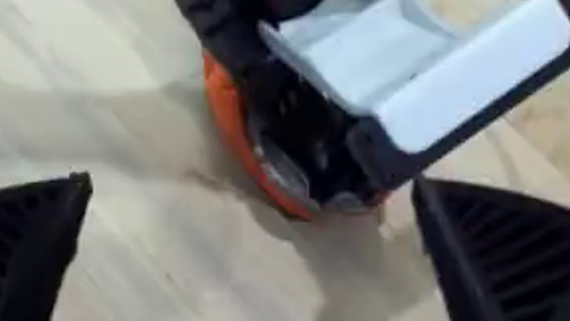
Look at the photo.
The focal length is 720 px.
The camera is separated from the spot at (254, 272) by 50.4 cm.
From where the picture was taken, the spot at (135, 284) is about 49.1 cm away.
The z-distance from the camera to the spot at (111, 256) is 49.5 cm.
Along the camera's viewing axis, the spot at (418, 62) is 30.7 cm out.
